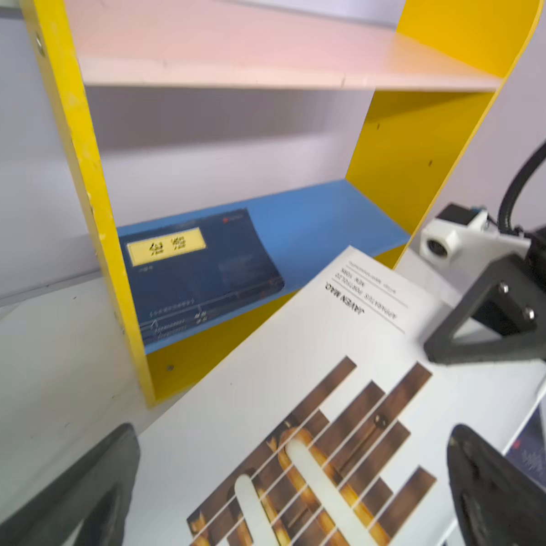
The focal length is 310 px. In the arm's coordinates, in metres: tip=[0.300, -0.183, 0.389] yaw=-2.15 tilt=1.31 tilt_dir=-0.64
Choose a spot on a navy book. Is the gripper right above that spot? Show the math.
Navy book: pixel (201, 268)
Spot straight below the gripper: (245, 531)
Error right in the picture ~ -0.076 m
Error up in the picture ~ 0.259 m
Picture right, in the arm's axes = (cos(yaw), sin(yaw)) = (cos(-2.15), sin(-2.15)) = (-0.547, -0.837)
Picture up, in the arm's axes = (-sin(yaw), cos(yaw)) = (0.837, -0.547)
Move = error right * picture right + error up * picture up = -0.076 * (-0.547, -0.837) + 0.259 * (0.837, -0.547) = (0.258, -0.078) m
New position = tip + move = (0.300, -0.183) + (0.258, -0.078) = (0.558, -0.261) m
Length of the move = sqrt(0.258**2 + (-0.078)**2) = 0.270 m
Lined up (within 0.02 m)? 0.270 >= 0.02, so no
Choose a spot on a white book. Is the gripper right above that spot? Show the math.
White book: pixel (298, 450)
Spot straight below the gripper: (245, 531)
Error right in the picture ~ 0.027 m
Error up in the picture ~ 0.034 m
Picture right, in the arm's axes = (cos(yaw), sin(yaw)) = (cos(-2.15), sin(-2.15)) = (-0.547, -0.837)
Picture up, in the arm's axes = (-sin(yaw), cos(yaw)) = (0.837, -0.547)
Move = error right * picture right + error up * picture up = 0.027 * (-0.547, -0.837) + 0.034 * (0.837, -0.547) = (0.014, -0.041) m
New position = tip + move = (0.300, -0.183) + (0.014, -0.041) = (0.314, -0.224) m
Length of the move = sqrt(0.014**2 + (-0.041)**2) = 0.043 m
Lined up (within 0.02 m)? 0.043 >= 0.02, so no
